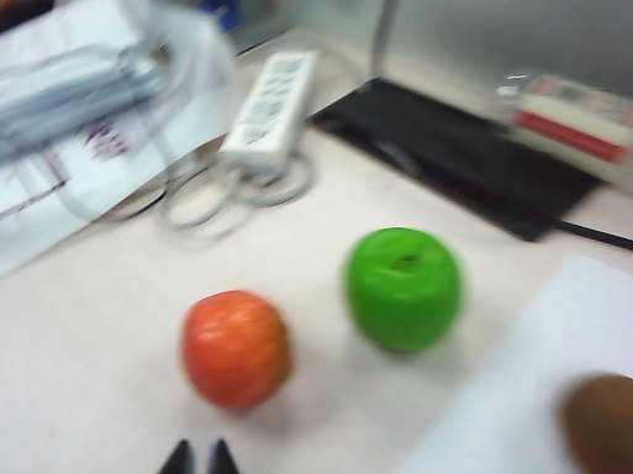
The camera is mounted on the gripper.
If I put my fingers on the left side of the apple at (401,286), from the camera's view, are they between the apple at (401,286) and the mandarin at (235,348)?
yes
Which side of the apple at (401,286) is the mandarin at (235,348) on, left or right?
left
